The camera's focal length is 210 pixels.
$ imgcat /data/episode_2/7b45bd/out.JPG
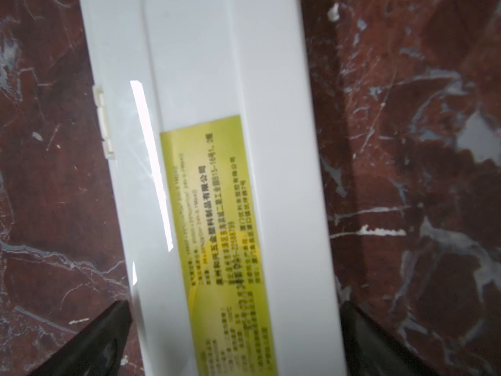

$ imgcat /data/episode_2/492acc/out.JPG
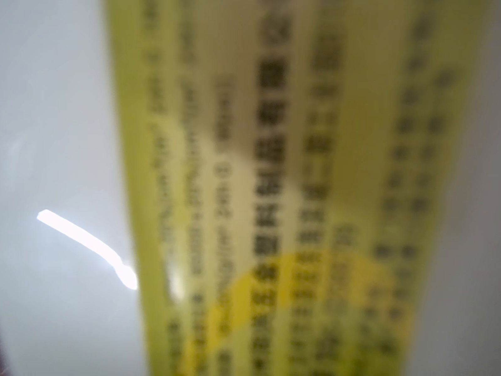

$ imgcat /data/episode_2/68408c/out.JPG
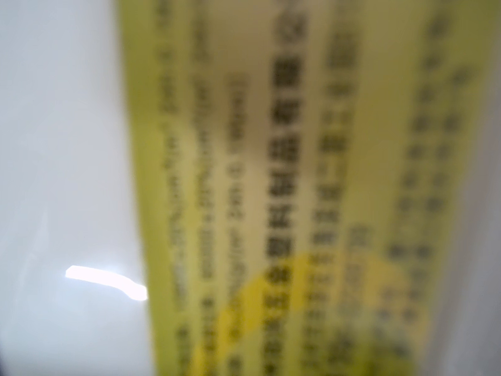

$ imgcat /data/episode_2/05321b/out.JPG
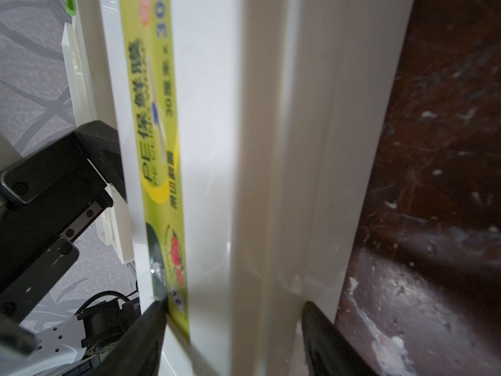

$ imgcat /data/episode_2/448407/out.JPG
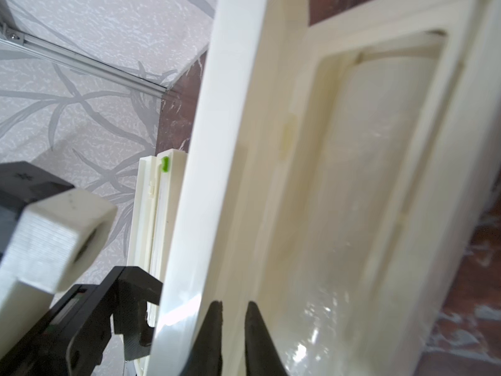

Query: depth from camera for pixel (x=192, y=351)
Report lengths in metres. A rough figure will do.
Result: 0.07 metres
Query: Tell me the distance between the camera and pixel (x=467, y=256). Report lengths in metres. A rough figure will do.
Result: 0.13 metres
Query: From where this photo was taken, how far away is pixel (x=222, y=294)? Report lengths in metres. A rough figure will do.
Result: 0.15 metres
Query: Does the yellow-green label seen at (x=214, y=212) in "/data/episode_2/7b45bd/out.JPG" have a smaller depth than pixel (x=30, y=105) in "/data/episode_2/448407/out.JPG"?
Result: yes
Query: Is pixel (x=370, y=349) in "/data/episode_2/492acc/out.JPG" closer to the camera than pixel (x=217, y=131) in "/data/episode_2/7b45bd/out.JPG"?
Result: yes
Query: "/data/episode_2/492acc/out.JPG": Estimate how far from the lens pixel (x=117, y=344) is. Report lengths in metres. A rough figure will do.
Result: 0.05 metres
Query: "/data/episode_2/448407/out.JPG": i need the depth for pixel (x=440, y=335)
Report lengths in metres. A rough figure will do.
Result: 0.13 metres
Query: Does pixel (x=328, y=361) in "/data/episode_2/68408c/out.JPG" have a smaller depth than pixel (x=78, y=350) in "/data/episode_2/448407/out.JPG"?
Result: yes
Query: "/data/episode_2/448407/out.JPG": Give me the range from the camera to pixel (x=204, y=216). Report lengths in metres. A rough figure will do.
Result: 0.07 metres
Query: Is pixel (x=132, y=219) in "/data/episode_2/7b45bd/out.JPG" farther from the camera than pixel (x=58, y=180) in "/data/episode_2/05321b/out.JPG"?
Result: no
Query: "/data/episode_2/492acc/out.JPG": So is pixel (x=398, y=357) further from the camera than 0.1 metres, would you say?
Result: no
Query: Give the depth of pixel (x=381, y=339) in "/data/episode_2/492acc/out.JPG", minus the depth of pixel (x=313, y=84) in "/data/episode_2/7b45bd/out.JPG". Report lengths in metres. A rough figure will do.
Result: -0.05 metres
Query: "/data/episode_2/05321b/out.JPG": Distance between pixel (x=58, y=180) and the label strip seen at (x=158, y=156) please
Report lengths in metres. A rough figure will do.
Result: 0.12 metres
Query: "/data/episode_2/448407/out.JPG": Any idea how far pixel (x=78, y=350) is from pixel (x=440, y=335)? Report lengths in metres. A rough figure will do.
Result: 0.20 metres
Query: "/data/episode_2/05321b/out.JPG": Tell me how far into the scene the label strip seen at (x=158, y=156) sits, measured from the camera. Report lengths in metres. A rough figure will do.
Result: 0.07 metres
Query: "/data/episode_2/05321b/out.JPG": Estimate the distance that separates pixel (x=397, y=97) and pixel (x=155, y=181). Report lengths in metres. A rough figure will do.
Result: 0.11 metres
